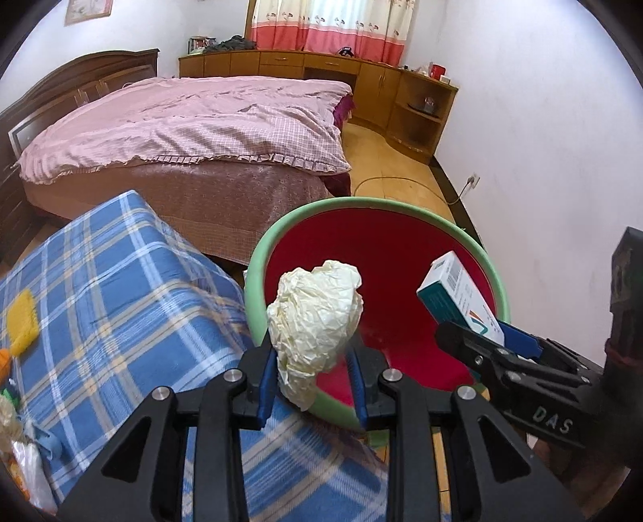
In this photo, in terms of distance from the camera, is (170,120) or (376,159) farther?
(376,159)

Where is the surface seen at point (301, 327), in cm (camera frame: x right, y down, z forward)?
(-0.6, 2.4, 9.2)

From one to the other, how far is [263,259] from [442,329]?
0.457ft

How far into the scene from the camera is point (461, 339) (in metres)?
0.118

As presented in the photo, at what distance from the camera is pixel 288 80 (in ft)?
4.508

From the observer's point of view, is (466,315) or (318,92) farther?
(318,92)

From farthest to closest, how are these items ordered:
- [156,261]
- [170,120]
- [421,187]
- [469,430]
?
[421,187] → [170,120] → [156,261] → [469,430]

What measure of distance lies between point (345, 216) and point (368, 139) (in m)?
2.254

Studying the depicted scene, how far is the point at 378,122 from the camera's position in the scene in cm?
231.1

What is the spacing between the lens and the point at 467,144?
4.311 ft

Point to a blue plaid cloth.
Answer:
(120,289)

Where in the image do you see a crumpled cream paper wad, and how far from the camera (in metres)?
[315, 317], 0.094 metres

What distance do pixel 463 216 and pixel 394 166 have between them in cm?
74.3

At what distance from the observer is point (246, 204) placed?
61.0cm

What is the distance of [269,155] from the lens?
1.804 ft

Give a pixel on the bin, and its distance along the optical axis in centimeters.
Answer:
(256, 257), 19.3 centimeters

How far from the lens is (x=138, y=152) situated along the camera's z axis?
22.01 inches

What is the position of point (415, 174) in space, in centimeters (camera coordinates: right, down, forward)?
(77.6, -73.3, 178.0)

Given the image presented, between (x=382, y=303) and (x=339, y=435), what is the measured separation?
0.244 metres

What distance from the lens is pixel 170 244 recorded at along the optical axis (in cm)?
25.8

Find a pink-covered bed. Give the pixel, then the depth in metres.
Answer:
[188, 125], 0.591 metres
